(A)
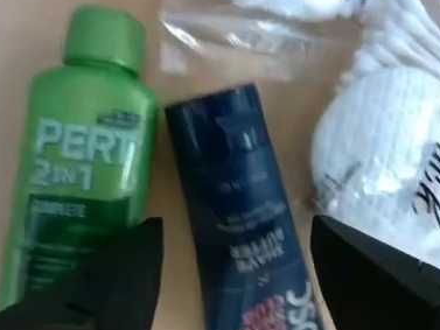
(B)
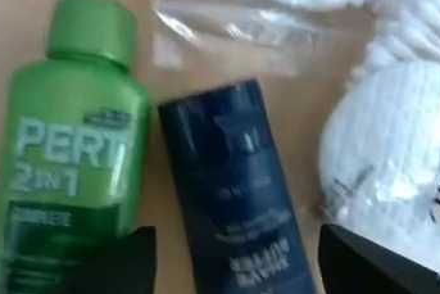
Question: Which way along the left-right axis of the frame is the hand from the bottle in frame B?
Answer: Right

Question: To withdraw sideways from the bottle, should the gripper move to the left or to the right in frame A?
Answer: Right

